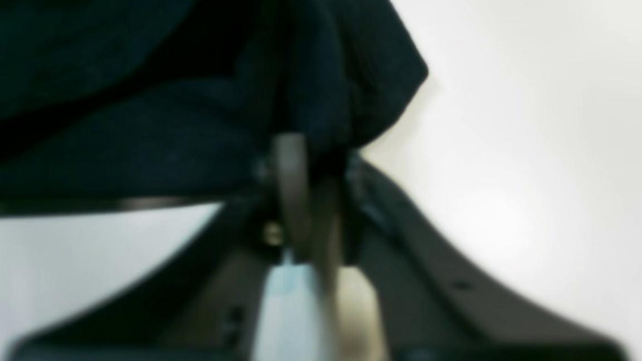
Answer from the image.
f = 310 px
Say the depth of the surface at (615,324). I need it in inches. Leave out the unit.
4.5
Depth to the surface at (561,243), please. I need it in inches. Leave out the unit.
4.6
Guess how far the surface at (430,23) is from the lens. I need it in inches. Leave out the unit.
4.9
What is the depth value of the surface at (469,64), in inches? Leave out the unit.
4.8
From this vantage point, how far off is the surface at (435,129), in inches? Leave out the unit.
4.7
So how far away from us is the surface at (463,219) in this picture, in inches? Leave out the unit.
4.6
